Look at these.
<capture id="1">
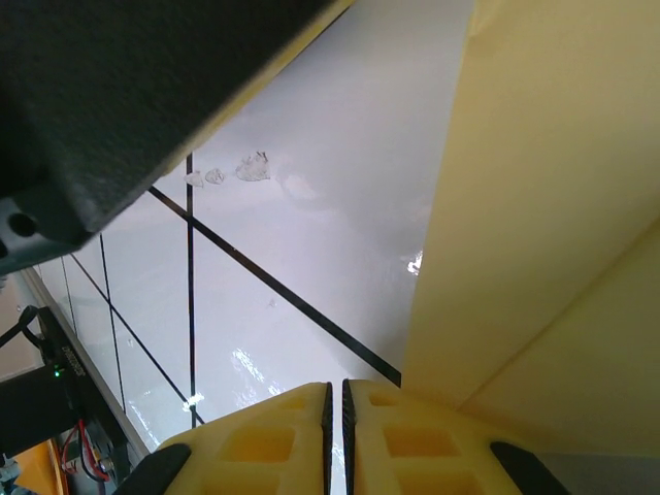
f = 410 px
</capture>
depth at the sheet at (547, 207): 6 centimeters
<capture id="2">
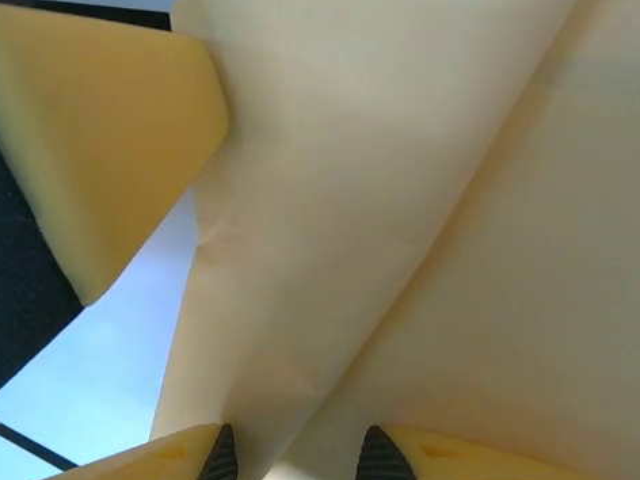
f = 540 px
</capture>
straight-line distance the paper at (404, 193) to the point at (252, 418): 5 centimeters
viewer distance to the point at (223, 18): 9 centimeters
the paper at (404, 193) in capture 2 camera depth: 8 centimeters
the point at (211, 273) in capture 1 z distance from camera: 14 centimeters
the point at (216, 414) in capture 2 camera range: 10 centimeters
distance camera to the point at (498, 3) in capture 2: 7 centimeters
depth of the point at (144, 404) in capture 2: 11 centimeters
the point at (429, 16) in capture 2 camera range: 8 centimeters
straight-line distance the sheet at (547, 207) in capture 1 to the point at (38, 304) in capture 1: 53 centimeters
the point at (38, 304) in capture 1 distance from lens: 44 centimeters
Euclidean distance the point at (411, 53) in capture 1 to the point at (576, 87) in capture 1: 3 centimeters
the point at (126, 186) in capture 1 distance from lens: 4 centimeters
